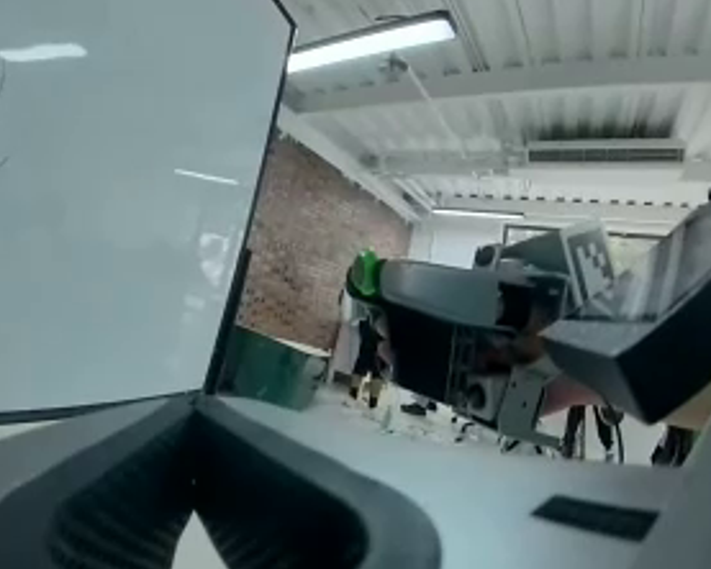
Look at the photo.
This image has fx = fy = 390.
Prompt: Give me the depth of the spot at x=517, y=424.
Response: It's about 26.2 centimetres away.

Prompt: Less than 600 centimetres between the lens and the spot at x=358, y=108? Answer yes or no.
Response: Yes.

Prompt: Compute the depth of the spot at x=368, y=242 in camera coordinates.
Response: Around 566.4 centimetres.

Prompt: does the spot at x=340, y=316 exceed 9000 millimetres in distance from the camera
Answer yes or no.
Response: No.

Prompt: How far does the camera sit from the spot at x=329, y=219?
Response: I'd estimate 463.6 centimetres.

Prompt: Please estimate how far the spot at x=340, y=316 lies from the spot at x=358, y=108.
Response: Somewhere around 258.4 centimetres.

